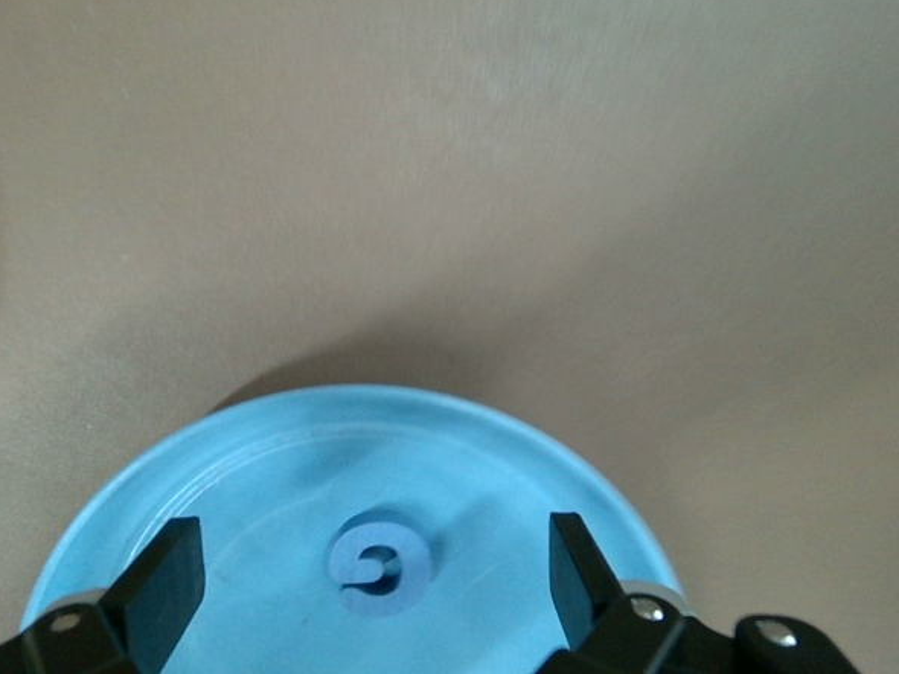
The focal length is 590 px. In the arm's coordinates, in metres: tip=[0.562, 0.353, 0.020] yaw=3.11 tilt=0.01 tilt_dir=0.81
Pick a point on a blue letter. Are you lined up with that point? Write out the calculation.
Blue letter: at (383, 564)
Where the gripper would land: (380, 495)
Error right in the image ≈ 0.002 m
Error up in the image ≈ -0.020 m
Image right, in the arm's axes = (cos(yaw), sin(yaw)) = (cos(3.11), sin(3.11)) = (-1.000, 0.032)
Image up, in the arm's axes = (-sin(yaw), cos(yaw)) = (-0.032, -1.000)
Move = error right × image right + error up × image up = 0.002 × (-1.000, 0.032) + (-0.020) × (-0.032, -1.000) = (-0.001, 0.020) m
New position = tip + move = (0.562, 0.353) + (-0.001, 0.020) = (0.561, 0.373) m
Distance to move = √((-0.001)² + 0.020²) = 0.02002 m
Lined up (within 0.02 m)? 0.02002 ≥ 0.02, so no
